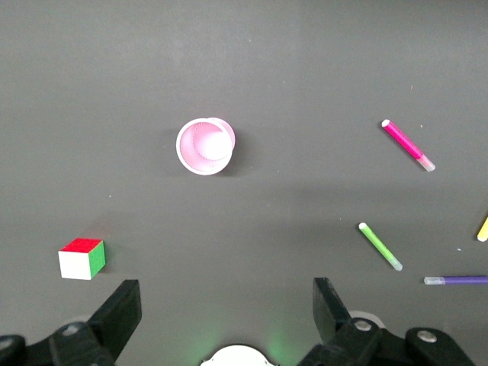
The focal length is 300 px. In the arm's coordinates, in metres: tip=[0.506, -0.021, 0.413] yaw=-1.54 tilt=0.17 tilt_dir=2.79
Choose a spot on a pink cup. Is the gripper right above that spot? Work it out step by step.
Pink cup: pixel (205, 146)
Going straight down, the gripper lands at: (254, 166)
Offset right in the image ≈ -0.090 m
Offset up in the image ≈ 0.040 m
Image right, in the arm's axes = (cos(yaw), sin(yaw)) = (cos(-1.54), sin(-1.54)) = (0.031, -1.000)
Image up, in the arm's axes = (-sin(yaw), cos(yaw)) = (1.000, 0.031)
Move = offset right * image right + offset up * image up = -0.090 * (0.031, -1.000) + 0.040 * (1.000, 0.031) = (0.037, 0.091) m
Target = tip + move = (0.506, -0.021) + (0.037, 0.091) = (0.543, 0.070) m
Length of the move = sqrt(0.037^2 + 0.091^2) = 0.098 m
Lined up (within 0.02 m)? 0.098 >= 0.02, so no
